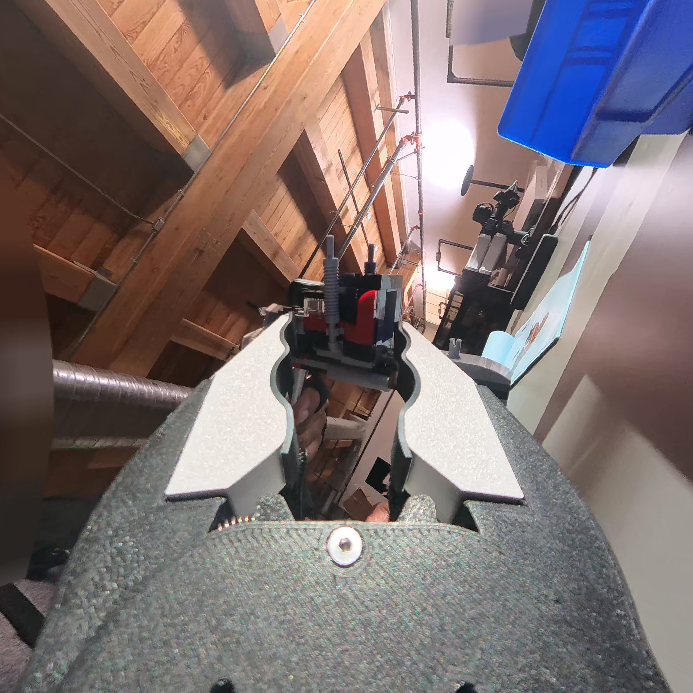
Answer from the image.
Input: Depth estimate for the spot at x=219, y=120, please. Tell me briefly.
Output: The distance from the camera to the spot at x=219, y=120 is 232.3cm.
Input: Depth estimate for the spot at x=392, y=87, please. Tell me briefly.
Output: The distance from the camera to the spot at x=392, y=87 is 368.4cm.
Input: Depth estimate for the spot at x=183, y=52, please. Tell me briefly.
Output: The distance from the camera to the spot at x=183, y=52 is 206.7cm.
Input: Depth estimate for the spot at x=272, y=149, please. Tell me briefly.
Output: The distance from the camera to the spot at x=272, y=149 is 223.6cm.
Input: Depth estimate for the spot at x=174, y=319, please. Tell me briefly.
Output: The distance from the camera to the spot at x=174, y=319 is 209.7cm.
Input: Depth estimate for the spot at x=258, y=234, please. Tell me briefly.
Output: The distance from the camera to the spot at x=258, y=234 is 293.2cm.
